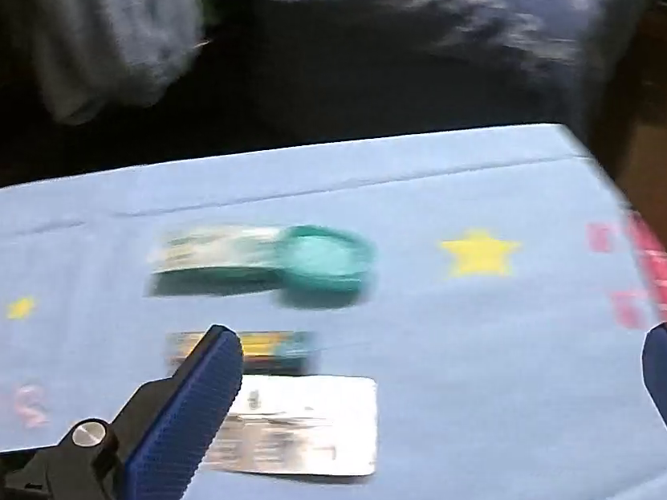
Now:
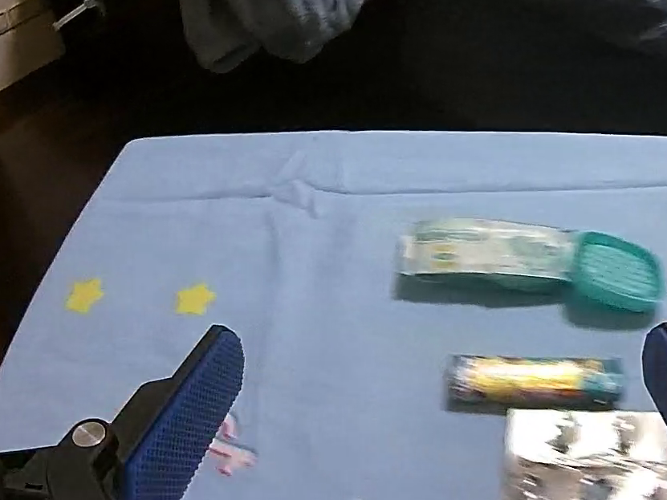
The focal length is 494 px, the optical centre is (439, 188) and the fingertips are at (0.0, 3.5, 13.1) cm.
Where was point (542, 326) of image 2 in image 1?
[258, 307]
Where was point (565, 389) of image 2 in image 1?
[257, 356]
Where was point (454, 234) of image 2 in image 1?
[193, 239]
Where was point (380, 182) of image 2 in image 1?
[160, 204]
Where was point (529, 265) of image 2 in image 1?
[244, 258]
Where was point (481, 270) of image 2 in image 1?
[204, 265]
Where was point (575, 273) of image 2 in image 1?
[284, 262]
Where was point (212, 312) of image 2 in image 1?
[31, 317]
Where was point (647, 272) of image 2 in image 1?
[354, 256]
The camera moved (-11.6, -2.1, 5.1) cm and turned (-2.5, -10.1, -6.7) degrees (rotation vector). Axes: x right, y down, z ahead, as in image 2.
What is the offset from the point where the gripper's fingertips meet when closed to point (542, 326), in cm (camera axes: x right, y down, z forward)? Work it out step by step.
In image 1: (258, 307)
Lens distortion: too large to triangulate
Depth ~ 23.7 cm
Right of the camera ~ 5.2 cm
Down from the camera ~ 6.9 cm
Offset = (right, down, depth) - fingertips = (5.2, 6.9, 23.7) - (0.0, 3.5, 13.1) = (5.2, 3.4, 10.6) cm
Would the fingertips close on that exact spot? no
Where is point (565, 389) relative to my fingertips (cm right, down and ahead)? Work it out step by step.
In image 1: (257, 356)
Lens distortion: too large to triangulate
Depth ~ 19.9 cm
Right of the camera ~ 5.6 cm
Down from the camera ~ 8.8 cm
Offset = (right, down, depth) - fingertips = (5.6, 8.8, 19.9) - (0.0, 3.5, 13.1) = (5.6, 5.3, 6.8) cm
Would the fingertips close on that exact spot? no
